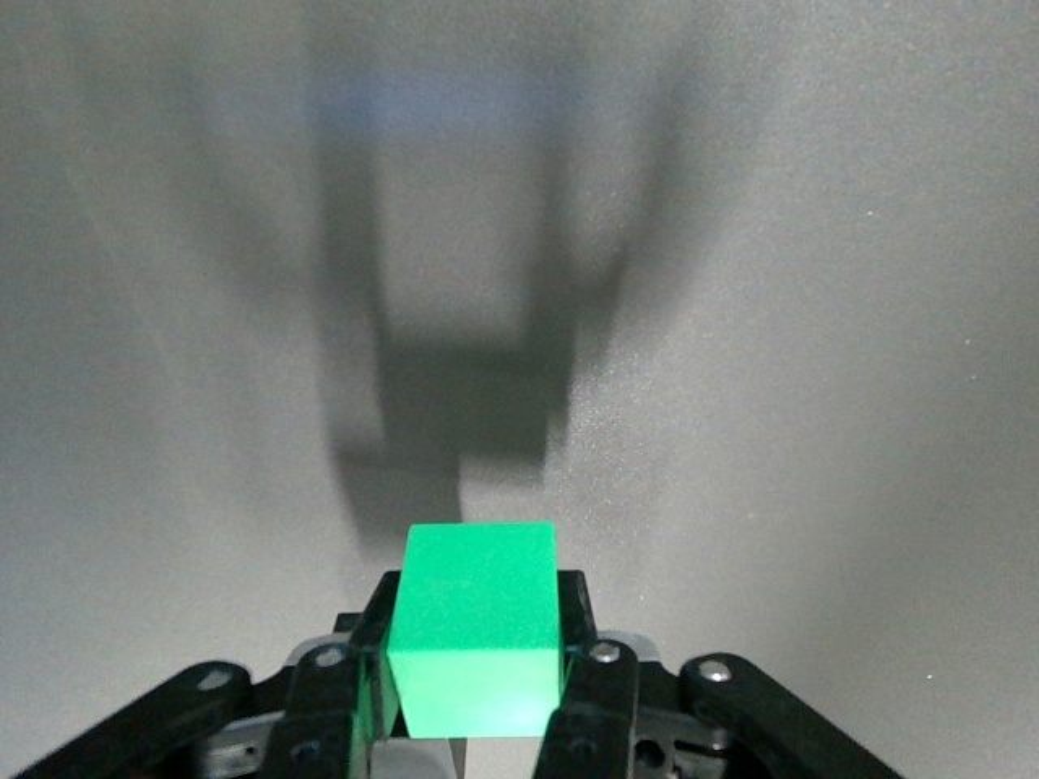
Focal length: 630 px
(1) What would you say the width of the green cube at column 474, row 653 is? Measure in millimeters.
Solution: 34 millimeters
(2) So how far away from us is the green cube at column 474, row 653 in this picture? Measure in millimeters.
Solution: 123 millimeters
